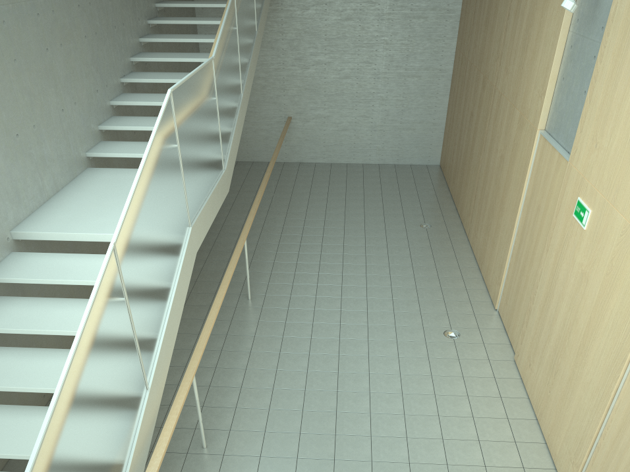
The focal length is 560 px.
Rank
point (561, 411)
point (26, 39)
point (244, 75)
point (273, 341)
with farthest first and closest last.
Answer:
1. point (244, 75)
2. point (273, 341)
3. point (26, 39)
4. point (561, 411)

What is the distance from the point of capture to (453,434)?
481 cm

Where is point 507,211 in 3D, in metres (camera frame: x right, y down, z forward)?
(2.23, -0.26, 6.84)

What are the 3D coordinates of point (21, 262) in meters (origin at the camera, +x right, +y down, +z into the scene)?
(-2.42, 0.22, 4.74)

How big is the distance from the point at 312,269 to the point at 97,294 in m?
5.06

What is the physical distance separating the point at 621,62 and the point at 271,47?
322 inches

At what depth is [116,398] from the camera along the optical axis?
123 inches

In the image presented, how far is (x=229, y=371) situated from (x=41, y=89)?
10.2ft

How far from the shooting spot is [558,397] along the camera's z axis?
15.0 feet

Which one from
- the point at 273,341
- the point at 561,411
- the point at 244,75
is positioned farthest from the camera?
the point at 244,75

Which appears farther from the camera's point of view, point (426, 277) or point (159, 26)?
point (159, 26)

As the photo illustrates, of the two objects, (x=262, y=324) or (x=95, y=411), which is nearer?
(x=95, y=411)

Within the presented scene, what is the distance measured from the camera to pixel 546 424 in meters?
4.75

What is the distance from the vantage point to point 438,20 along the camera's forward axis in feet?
37.4

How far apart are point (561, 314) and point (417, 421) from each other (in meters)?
1.55

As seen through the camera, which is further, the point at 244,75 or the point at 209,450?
the point at 244,75

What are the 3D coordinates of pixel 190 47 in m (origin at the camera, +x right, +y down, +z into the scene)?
(-2.18, -3.15, 11.15)

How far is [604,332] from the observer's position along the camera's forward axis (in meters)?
3.96

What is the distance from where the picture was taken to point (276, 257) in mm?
8257

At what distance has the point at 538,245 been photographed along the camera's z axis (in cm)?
572

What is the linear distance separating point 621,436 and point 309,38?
963cm

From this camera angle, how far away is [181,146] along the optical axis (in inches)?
185

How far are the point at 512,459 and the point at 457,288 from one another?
313 centimetres
